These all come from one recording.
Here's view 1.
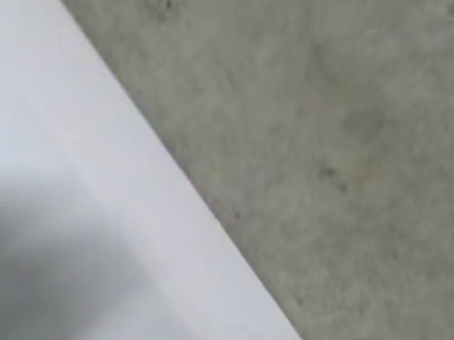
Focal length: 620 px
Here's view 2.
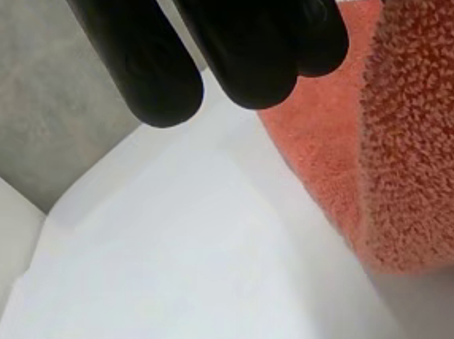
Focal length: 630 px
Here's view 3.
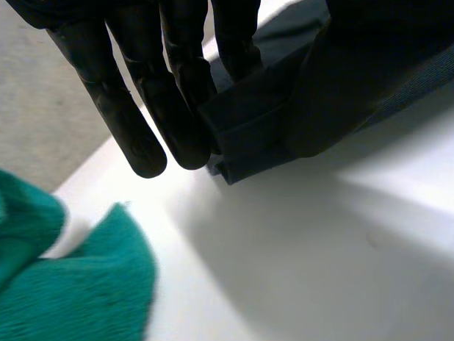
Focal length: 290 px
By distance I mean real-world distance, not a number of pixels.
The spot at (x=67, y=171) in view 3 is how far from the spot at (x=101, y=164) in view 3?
92 millimetres

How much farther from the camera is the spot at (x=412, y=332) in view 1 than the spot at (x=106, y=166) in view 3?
73 millimetres

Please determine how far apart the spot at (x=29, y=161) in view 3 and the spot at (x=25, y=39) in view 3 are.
199 millimetres

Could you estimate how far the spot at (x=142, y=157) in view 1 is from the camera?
499 millimetres

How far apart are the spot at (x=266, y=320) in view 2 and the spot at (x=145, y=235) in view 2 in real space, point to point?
194 millimetres

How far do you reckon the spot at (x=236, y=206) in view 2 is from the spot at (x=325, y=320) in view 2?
150 millimetres

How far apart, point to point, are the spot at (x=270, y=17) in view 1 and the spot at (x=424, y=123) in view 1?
156 millimetres

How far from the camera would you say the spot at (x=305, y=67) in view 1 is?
523 millimetres

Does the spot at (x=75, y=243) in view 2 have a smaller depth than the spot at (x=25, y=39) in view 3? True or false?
false

